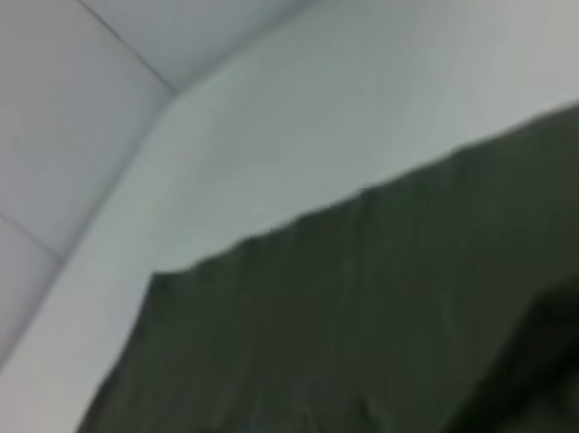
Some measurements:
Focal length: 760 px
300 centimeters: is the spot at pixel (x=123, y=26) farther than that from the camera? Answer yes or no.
No

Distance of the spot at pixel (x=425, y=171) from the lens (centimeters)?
53.8 centimeters

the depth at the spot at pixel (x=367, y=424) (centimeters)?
40.4 centimeters

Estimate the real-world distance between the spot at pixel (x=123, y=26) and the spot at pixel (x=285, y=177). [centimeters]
63.1 centimeters

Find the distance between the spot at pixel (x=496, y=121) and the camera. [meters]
0.518 meters

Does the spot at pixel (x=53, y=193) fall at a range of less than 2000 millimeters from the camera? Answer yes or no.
Yes

